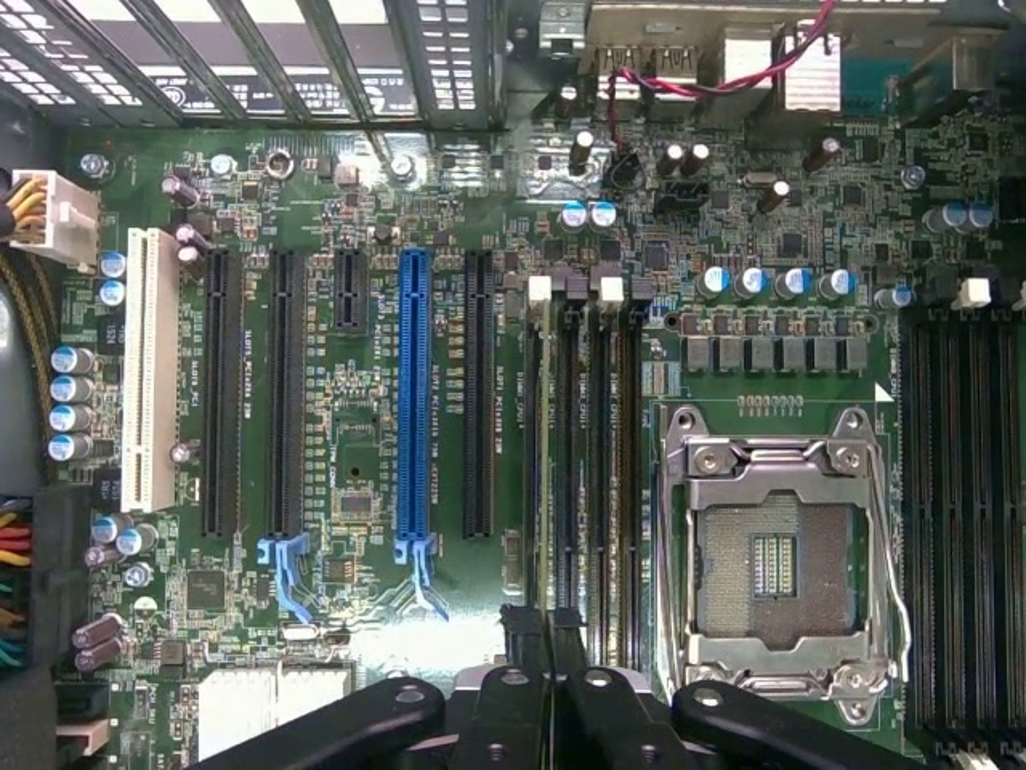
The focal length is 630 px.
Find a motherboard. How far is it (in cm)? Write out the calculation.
Position in the image: (404, 392)
Opposite edges: (51, 448), (901, 433)
Span in pixels = sqrt((901 - 51)^2 + (448 - 433)^2) = 850 px
Physical span ≈ 27.4 cm
Distance = focal length * physical span / span in pixels = 630 * 27.4 / 850 = 20.3 cm
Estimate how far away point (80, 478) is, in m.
0.201
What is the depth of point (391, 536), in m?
0.204
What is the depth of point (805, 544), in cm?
20.5
